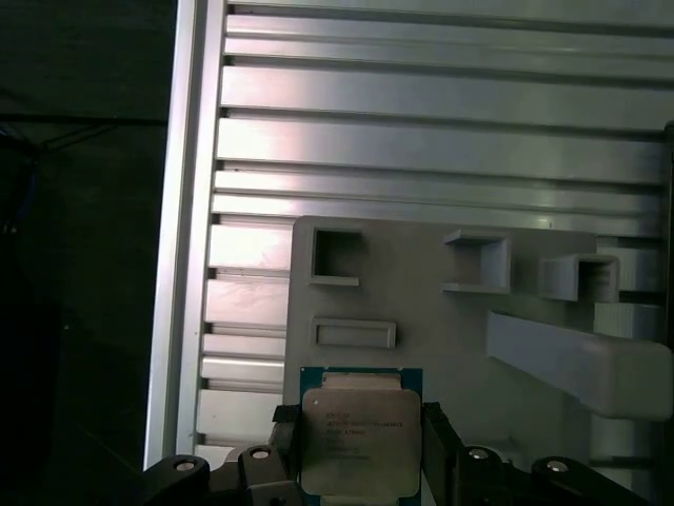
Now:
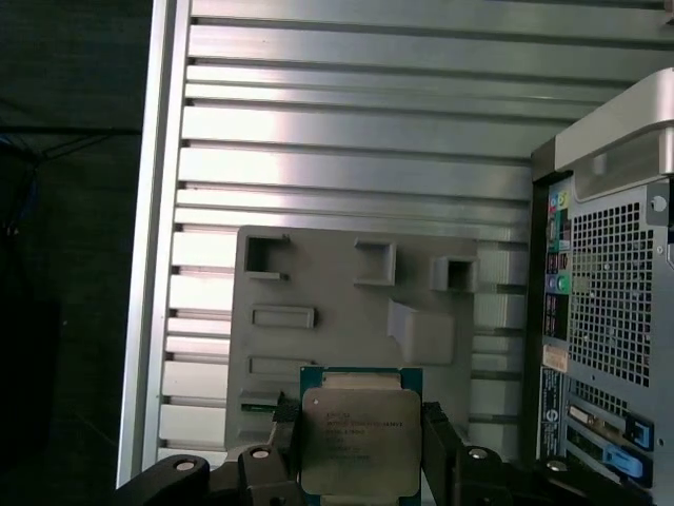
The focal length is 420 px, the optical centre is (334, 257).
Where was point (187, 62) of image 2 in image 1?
[227, 11]
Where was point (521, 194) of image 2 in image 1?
[651, 177]
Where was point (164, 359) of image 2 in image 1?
[199, 388]
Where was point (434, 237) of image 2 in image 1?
[543, 232]
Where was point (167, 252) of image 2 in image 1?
[203, 250]
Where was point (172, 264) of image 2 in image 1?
[208, 265]
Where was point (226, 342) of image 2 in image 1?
[279, 365]
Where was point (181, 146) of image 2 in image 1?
[219, 116]
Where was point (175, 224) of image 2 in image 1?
[212, 215]
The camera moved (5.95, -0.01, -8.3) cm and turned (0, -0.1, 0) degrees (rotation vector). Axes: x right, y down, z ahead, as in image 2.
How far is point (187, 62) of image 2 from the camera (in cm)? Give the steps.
Match in image 1: (227, 11)
Lens distortion: small
Without the rotation = (227, 11) rotated by (0, 0.1, 0) degrees = (228, 11)
Disparity in y = 11 - 62 = -51 px
Pixels from centre = 11 - 257 = -246 px
Depth = (focal length * move down - pixels from centre * move ahead) / disparity = (420 * (-0.01) - (-246) * (-8.3)) / (-51) = (-4.2 - 2041.8) / (-51) = -2046 / (-51) = 40.1 cm
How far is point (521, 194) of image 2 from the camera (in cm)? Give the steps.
Match in image 1: (651, 177)
Lens distortion: small
Without the rotation = (651, 177) rotated by (0, 0.1, 0) degrees = (652, 177)
Disparity in x = 652 - 521 = 131 px
Pixels from centre = 652 - 334 = 318 px
Depth = (focal length * move right - pixels from centre * move ahead) / disparity = (420 * 5.95 - 318 * (-8.3)) / 131 = (2499 - (-2639.4)) / 131 = 5138.4 / 131 = 39.2 cm
